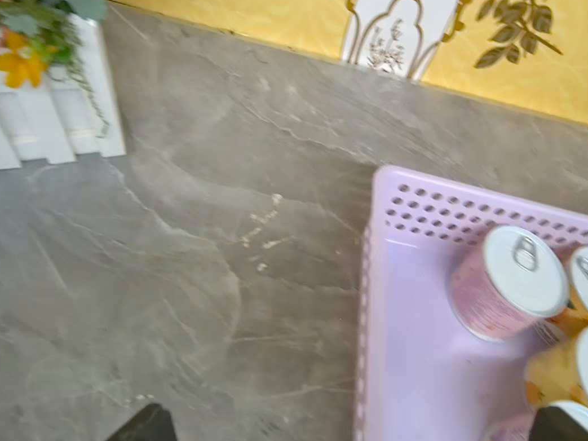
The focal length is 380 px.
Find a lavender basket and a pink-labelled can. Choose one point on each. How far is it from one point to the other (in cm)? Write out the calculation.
Lavender basket: at (435, 381), depth ≈ 29.8 cm
Pink-labelled can: at (507, 285), depth ≈ 29.1 cm
Gap across the image ≈ 9.0 cm
Depth gap = 29.8 − 29.1 = 0.7 cm
Straight-line distance = √(gap across the image² + depth gap²) = √(9.0² + 0.7²) = 9.0 cm
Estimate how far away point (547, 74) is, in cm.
55.6
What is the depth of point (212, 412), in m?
0.247
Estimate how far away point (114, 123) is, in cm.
30.5
